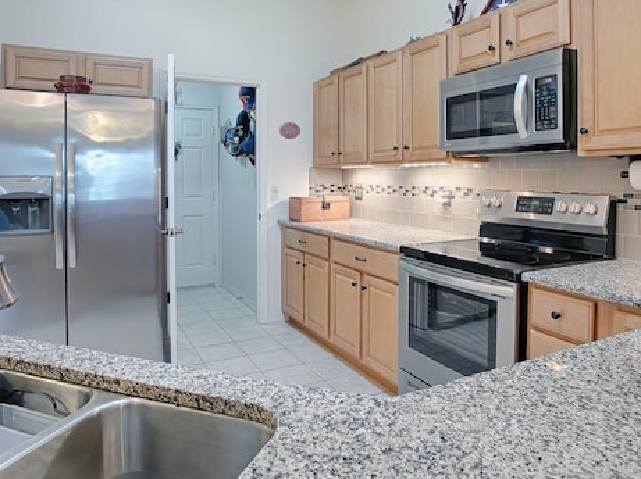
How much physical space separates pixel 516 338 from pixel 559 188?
917mm

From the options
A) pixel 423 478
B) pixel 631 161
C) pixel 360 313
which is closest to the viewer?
pixel 423 478

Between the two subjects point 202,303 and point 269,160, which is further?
point 202,303

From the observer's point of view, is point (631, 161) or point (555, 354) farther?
point (631, 161)

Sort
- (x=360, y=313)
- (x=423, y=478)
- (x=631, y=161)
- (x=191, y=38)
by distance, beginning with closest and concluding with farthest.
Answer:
(x=423, y=478), (x=631, y=161), (x=360, y=313), (x=191, y=38)

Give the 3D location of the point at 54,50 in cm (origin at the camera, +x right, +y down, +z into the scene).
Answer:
(-171, -122, 300)

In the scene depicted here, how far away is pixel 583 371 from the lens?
0.84 meters

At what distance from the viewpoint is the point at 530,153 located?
239cm

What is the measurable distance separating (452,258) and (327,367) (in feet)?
4.61

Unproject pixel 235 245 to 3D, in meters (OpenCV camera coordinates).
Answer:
(-0.91, 0.05, 5.12)

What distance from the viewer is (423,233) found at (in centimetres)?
310

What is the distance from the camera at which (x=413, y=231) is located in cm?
323

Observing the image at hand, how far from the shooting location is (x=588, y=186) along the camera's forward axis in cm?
225

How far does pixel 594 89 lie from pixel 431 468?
73.8 inches

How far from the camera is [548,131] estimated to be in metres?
2.03

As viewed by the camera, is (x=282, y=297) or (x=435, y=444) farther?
(x=282, y=297)

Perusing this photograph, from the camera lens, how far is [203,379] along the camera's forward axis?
2.86 ft

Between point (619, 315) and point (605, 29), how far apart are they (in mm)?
1122

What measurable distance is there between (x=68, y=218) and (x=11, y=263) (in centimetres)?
37

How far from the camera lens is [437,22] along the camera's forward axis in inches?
125

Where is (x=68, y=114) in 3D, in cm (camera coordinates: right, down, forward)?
(-142, -71, 265)

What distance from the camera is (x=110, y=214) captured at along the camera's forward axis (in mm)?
2781

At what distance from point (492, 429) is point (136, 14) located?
12.4 ft
